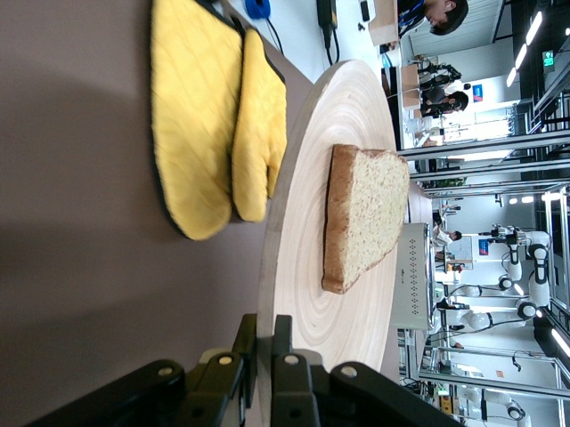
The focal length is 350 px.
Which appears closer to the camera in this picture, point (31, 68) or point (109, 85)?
point (31, 68)

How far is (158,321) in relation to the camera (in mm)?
290

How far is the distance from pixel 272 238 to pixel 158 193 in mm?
187

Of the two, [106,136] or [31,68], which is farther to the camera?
[106,136]

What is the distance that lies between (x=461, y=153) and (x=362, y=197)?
1216mm

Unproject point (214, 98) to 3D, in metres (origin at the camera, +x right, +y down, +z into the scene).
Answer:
(-0.075, -0.121, 0.349)

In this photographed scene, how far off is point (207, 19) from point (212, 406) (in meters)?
0.351

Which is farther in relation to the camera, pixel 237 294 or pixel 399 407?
pixel 237 294

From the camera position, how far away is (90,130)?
0.243m

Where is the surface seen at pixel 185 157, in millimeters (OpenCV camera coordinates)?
(-91, -53, 308)

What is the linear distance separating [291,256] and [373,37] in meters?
1.289

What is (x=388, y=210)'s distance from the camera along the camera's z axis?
0.317 m

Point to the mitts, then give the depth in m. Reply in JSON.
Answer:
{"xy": [195, 115], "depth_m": 0.324}

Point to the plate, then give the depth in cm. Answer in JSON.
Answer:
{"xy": [343, 102], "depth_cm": 24.7}

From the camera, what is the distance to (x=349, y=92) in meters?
0.250

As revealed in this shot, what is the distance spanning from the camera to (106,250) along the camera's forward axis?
0.250 m

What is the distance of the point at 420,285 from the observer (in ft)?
2.488

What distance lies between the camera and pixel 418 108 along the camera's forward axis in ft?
6.981

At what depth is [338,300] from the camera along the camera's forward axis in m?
0.302
